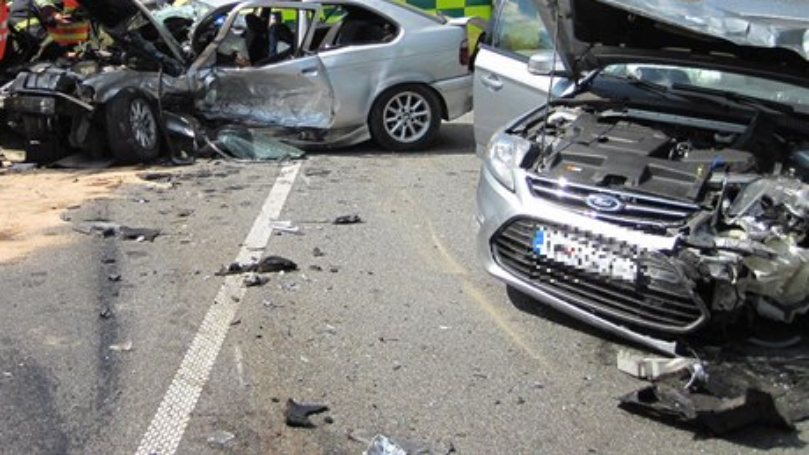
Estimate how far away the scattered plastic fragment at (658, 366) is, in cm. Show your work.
Edge pixels: (615, 359), (702, 371)
Actual span ≈ 35.8 cm
Apparent span = √((702 - 615)² + (371 - 359)²) = 88 px
Focal length ≈ 1070 px
Depth = focal length × actual span / apparent span = 1070 × 35.8 / 88 = 435.3 cm
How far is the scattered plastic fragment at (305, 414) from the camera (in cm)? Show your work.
Edge pixels: (285, 404), (328, 411)
Actual span ≈ 16.5 cm
Apparent span = √((328 - 285)² + (411 - 404)²) = 44 px
Depth = focal length × actual span / apparent span = 1070 × 16.5 / 44 = 401.2 cm
